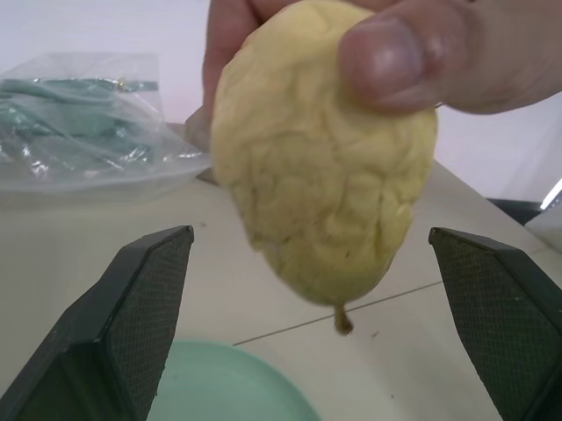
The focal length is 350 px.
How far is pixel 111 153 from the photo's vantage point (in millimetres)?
388

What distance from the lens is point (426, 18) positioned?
76 millimetres

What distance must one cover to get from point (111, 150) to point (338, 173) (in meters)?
0.381

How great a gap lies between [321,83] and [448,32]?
0.033 m

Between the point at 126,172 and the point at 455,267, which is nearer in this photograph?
the point at 455,267

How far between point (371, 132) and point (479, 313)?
49 mm

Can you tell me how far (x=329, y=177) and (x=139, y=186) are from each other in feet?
1.244

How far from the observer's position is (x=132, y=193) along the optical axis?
39.4 centimetres

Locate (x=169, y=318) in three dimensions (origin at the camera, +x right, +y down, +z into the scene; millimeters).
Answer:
(-27, 26, 84)

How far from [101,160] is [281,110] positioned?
14.39 inches

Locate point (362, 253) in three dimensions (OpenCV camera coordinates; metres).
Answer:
(0.019, 0.010, 0.083)

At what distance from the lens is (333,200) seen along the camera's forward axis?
0.244 ft

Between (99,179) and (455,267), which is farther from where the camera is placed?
(99,179)

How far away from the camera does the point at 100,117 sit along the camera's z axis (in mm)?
393

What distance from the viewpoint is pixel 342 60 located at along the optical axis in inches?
2.95

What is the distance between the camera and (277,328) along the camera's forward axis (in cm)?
30.8

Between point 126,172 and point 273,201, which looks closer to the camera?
point 273,201

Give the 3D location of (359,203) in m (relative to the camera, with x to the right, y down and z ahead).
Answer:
(0.017, -0.002, 0.076)

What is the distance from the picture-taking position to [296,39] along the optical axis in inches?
3.00

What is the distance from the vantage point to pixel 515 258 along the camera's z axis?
0.075m

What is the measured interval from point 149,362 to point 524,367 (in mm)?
74
